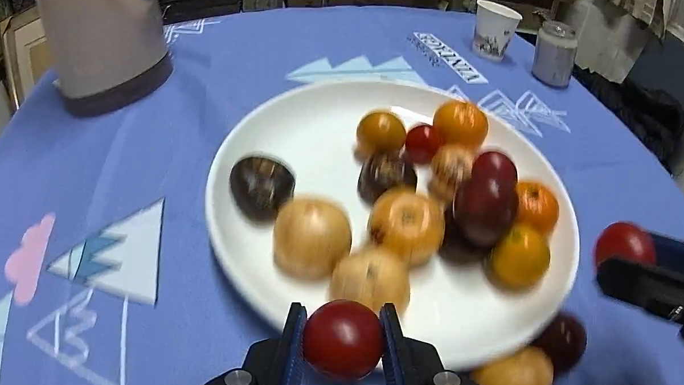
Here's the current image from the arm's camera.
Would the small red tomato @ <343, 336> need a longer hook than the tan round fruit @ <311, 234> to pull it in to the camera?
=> no
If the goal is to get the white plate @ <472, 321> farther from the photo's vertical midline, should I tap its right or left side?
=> left
